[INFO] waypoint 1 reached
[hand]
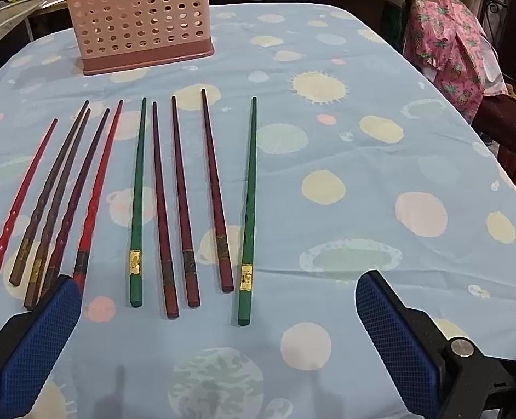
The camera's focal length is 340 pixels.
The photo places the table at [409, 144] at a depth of 12.0 inches.
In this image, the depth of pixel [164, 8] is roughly 14.1 inches.
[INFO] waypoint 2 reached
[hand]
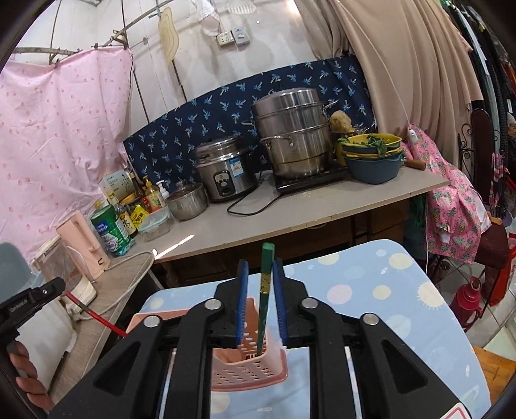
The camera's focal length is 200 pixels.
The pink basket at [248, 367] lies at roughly 7.2 inches from the camera.
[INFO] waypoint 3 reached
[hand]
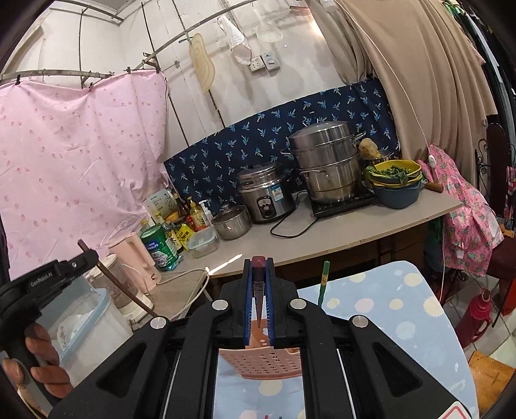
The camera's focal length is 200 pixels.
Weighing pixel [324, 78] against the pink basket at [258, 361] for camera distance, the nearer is the pink basket at [258, 361].
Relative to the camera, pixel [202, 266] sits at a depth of 31.8 inches.
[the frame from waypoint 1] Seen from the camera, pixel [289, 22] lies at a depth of 20.3 inches.
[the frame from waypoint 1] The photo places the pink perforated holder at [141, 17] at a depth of 14.0 inches.
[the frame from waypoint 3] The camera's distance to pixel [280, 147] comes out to 42.2 inches.
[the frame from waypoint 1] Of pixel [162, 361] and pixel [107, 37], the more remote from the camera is pixel [107, 37].
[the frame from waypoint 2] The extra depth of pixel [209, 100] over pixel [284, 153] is 8.0 inches.
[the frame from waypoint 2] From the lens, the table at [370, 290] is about 12.0 inches away.
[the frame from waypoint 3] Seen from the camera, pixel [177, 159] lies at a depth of 46.9 inches.
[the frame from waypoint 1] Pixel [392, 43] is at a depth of 37.7 inches.
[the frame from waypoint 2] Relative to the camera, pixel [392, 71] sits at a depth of 24.8 inches.
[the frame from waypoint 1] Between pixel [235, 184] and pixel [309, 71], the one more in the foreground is pixel [235, 184].
